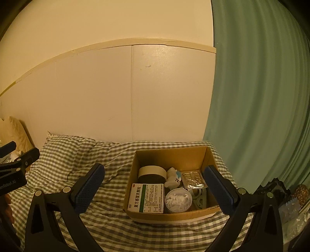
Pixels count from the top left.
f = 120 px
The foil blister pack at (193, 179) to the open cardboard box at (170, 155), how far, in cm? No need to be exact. The distance is about 10 centimetres.
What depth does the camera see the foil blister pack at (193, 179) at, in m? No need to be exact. I'd say 0.32 metres.
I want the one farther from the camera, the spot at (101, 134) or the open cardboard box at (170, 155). The farther one is the spot at (101, 134).
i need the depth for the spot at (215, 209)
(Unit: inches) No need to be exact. I'd estimate 7 inches.
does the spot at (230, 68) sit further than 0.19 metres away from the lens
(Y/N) Y
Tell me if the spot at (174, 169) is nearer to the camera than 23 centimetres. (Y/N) N
